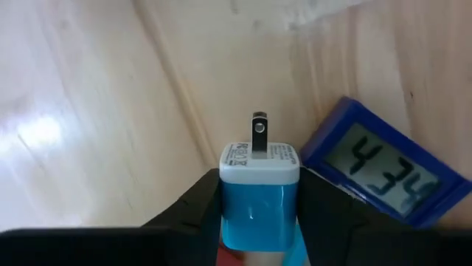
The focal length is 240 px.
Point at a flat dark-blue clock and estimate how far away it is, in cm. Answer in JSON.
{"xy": [383, 174], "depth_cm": 10.3}
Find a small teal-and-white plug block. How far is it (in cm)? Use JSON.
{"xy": [259, 210], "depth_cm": 9.2}
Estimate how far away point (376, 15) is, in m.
0.098
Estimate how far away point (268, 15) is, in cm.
10.3
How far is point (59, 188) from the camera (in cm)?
14.3
